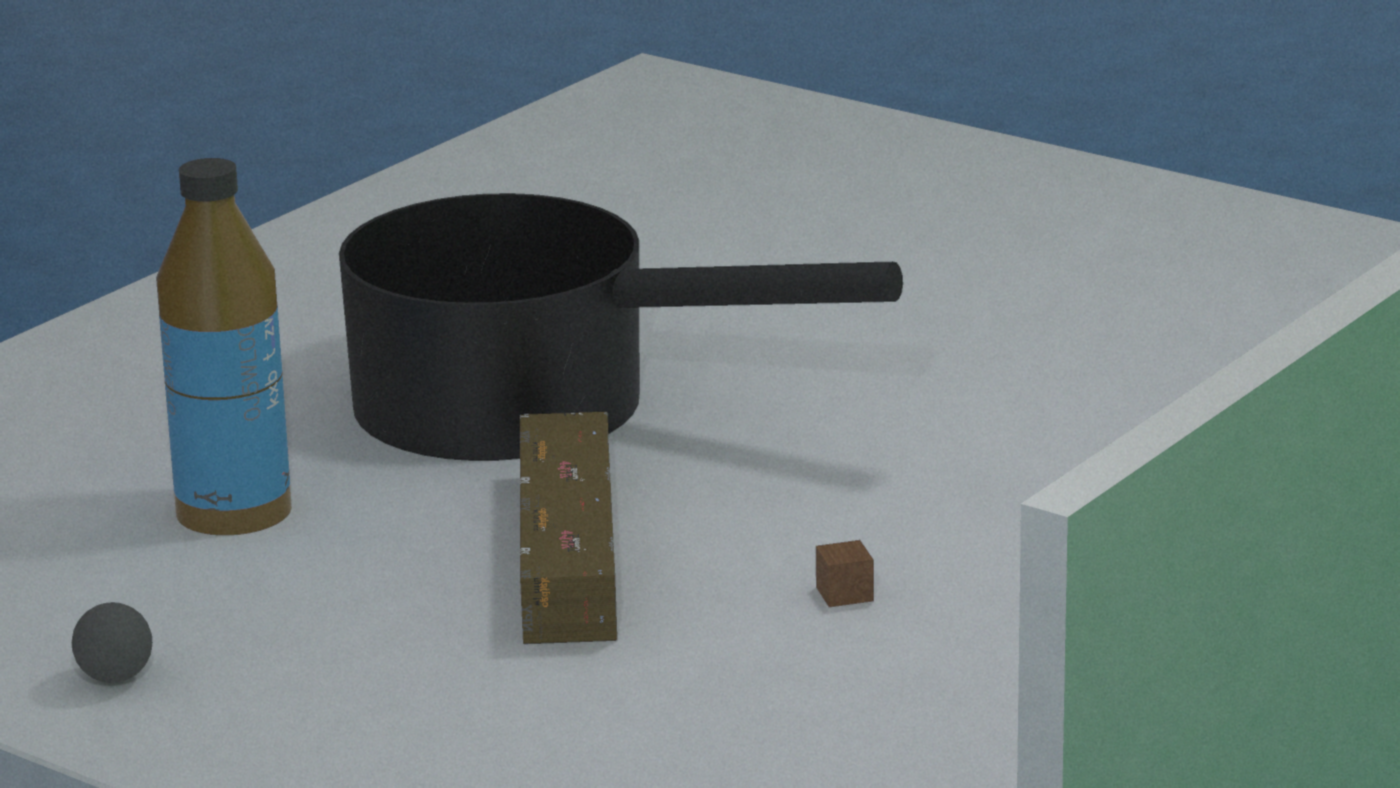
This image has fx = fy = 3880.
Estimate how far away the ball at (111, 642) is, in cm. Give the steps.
True size ≈ 3.9 cm
Edges: (99, 604), (124, 680)
Size in the image = √((124 − 99)² + (680 − 604)²) = 80 px
Distance = focal length × true size ÷ size in the image = 3880 × 3.9 ÷ 80 = 189.2 cm
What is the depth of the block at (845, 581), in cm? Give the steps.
True size ≈ 3.2 cm
Edges: (840, 542), (849, 604)
Size in the image = √((849 − 840)² + (604 − 542)²) = 63 px
Distance = focal length × true size ÷ size in the image = 3880 × 3.2 ÷ 63 = 197.1 cm
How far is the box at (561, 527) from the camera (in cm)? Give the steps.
True size ≈ 4.7 cm
Edges: (520, 529), (612, 526)
Size in the image = √((612 − 520)² + (529 − 526)²) = 92 px
Distance = focal length × true size ÷ size in the image = 3880 × 4.7 ÷ 92 = 198.2 cm
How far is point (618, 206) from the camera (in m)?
2.507
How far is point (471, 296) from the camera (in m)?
2.287
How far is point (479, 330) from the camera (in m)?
2.119
